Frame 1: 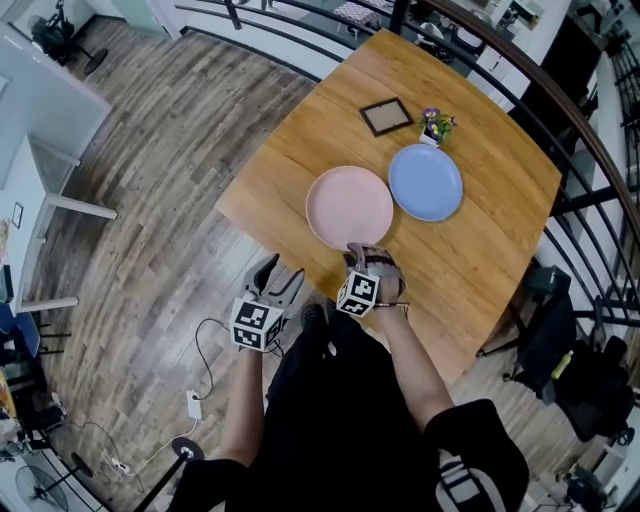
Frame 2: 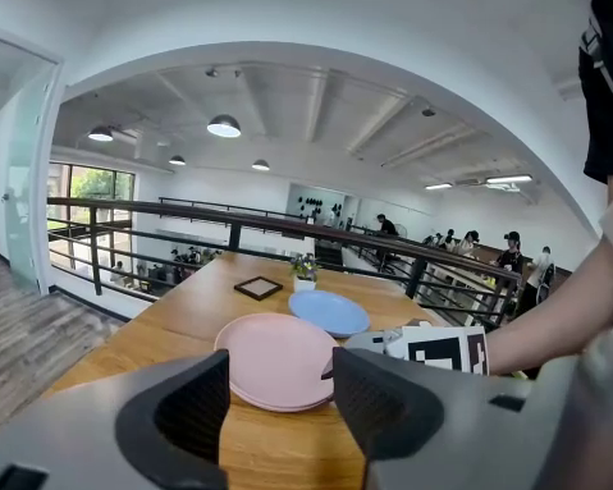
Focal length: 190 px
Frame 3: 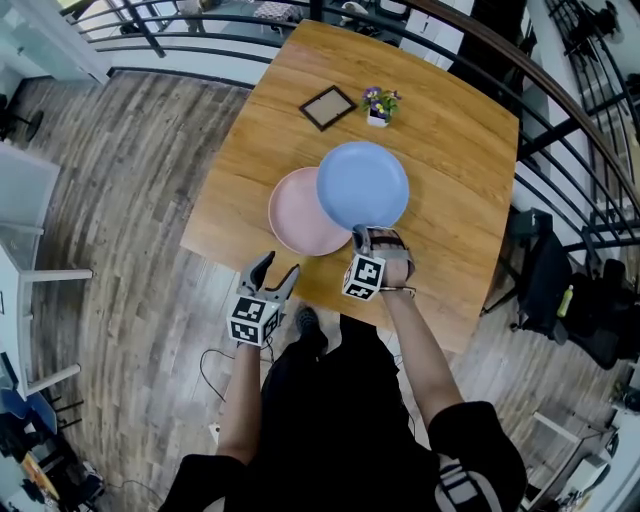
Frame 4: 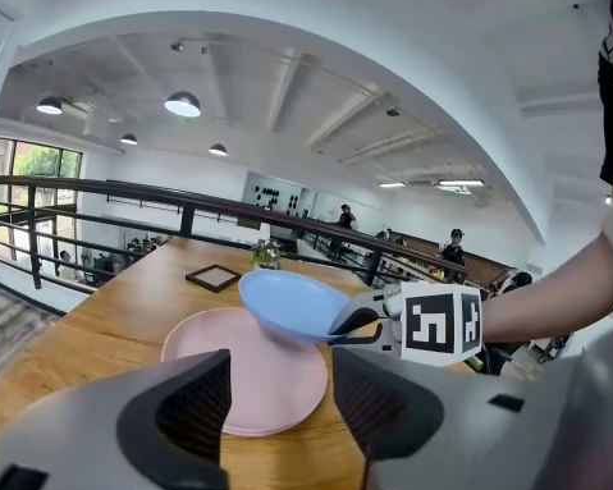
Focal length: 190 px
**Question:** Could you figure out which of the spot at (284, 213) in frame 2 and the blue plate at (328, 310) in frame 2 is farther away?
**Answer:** spot at (284, 213) in frame 2

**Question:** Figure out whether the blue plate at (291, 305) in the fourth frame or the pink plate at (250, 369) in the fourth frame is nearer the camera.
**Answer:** pink plate

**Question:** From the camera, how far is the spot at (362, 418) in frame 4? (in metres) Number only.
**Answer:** 0.08

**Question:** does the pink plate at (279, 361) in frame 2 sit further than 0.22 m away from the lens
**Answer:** yes

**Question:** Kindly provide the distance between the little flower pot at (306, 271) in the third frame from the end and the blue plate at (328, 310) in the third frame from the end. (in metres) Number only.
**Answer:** 0.15

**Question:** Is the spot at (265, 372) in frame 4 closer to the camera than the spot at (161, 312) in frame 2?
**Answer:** yes

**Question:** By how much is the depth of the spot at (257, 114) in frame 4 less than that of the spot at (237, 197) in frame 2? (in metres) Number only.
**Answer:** 1.40

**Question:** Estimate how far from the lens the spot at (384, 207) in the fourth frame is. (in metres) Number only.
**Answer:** 6.19

